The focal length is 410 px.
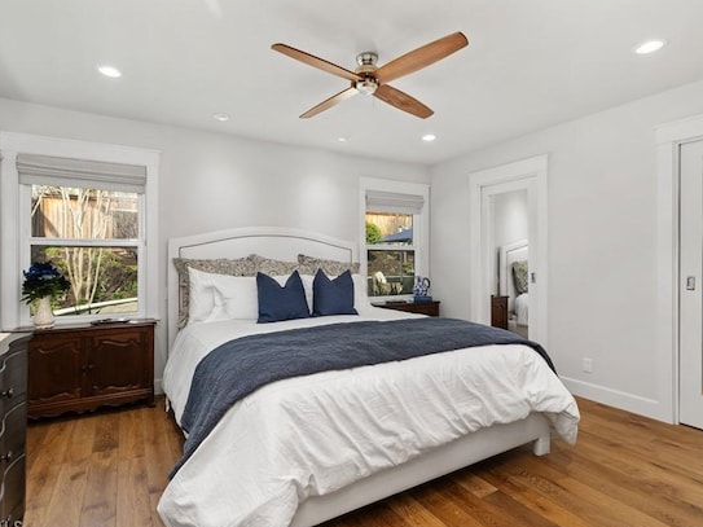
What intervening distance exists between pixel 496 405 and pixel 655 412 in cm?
182

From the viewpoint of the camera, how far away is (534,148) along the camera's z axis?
4.07 metres

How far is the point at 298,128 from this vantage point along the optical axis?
3847 mm

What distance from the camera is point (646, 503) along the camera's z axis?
2.09 meters

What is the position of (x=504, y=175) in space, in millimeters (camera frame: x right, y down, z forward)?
(1612, -930, 4340)

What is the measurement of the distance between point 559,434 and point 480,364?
0.75m

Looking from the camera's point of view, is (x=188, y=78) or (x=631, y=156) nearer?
(x=188, y=78)

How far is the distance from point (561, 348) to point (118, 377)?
12.8 ft

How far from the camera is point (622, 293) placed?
3.42 metres

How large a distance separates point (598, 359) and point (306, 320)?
2.54m

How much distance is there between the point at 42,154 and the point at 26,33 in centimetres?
131

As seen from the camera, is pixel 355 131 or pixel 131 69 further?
pixel 355 131

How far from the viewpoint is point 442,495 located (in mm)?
2153

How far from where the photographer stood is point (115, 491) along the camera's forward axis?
2.13 m

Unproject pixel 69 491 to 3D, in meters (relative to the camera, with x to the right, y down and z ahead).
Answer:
(-1.50, 1.21, 2.12)

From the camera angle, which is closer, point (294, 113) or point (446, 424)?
point (446, 424)

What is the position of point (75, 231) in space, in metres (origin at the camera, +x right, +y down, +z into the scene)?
(-2.42, -0.28, 3.50)

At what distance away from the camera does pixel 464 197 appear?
16.0 ft

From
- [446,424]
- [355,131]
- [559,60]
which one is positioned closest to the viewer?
[446,424]

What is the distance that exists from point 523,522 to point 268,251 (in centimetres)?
310

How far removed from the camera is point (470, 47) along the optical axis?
2445 mm

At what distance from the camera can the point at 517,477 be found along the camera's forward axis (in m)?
2.33

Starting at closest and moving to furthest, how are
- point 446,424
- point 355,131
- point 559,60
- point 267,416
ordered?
point 267,416 < point 446,424 < point 559,60 < point 355,131
